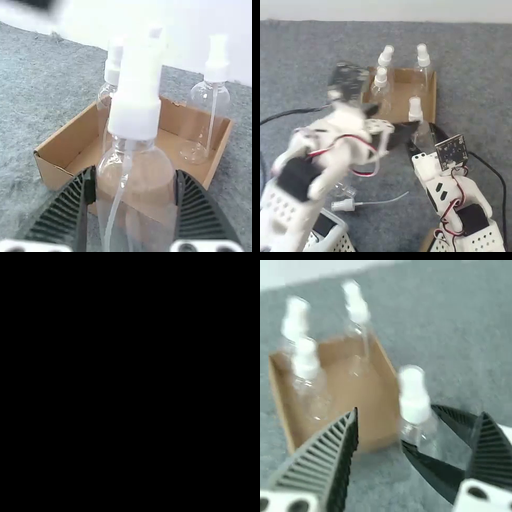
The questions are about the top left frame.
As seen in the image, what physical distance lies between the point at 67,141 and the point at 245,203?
0.219 meters

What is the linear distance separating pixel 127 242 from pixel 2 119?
1.003 ft

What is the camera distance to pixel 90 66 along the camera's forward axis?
50.3 centimetres

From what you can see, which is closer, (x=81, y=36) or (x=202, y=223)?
(x=202, y=223)

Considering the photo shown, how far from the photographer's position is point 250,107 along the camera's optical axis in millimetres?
403

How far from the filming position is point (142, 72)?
0.303 ft

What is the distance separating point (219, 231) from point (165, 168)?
0.145 feet

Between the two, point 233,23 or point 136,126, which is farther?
point 233,23

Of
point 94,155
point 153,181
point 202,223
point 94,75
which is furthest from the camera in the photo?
point 94,75

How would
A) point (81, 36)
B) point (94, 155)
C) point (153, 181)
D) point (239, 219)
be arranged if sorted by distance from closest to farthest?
point (153, 181) → point (239, 219) → point (94, 155) → point (81, 36)

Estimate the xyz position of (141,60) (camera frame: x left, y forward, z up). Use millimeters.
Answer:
(-6, 90, 25)

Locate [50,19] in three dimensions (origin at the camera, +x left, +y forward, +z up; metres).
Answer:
(0.181, 0.582, 0.256)

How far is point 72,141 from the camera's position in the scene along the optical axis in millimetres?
291

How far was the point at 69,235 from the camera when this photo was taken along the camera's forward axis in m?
0.086

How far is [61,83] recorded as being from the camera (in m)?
0.449

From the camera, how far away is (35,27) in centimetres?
62.2

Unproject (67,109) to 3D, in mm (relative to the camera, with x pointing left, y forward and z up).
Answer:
(96, 392, 27)

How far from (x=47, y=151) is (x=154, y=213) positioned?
0.171 metres

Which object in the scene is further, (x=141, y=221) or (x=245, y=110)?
(x=245, y=110)

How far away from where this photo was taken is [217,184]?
284mm

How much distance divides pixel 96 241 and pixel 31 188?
0.330 ft

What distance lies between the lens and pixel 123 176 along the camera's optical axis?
0.386 feet
